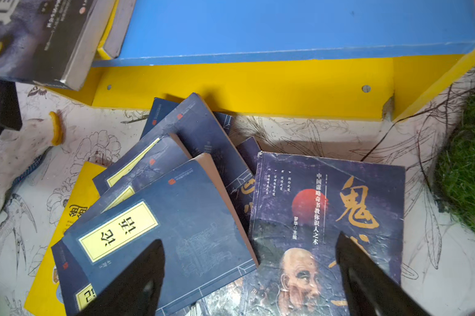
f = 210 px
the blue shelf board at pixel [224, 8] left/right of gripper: left
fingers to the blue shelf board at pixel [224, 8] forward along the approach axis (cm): 14
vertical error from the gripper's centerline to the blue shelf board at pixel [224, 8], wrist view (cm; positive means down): -10
